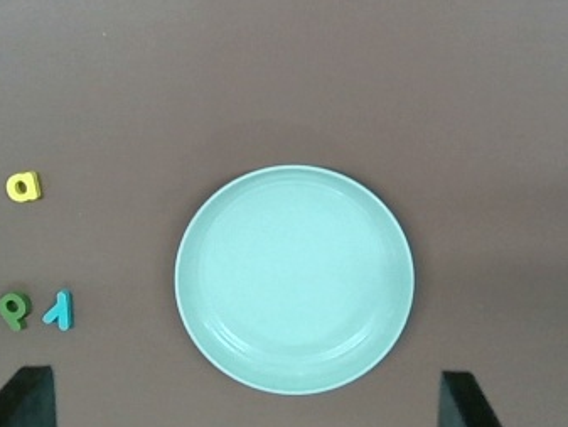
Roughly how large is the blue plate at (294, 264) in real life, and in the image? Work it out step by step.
True span ≈ 19.8 cm
Edge pixels: (176, 280), (413, 280)
Span in the image = 413 - 176 = 237 px
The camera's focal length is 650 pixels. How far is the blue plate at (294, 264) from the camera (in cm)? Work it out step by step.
Distance = focal length × true span / span in the image = 650 × 19.8 / 237 = 54.3 cm
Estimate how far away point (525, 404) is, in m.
0.58
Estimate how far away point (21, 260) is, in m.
0.57
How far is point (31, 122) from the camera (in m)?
0.55
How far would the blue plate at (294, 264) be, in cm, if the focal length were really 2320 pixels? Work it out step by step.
Distance = focal length × true span / span in the image = 2320 × 19.8 / 237 = 193.8 cm
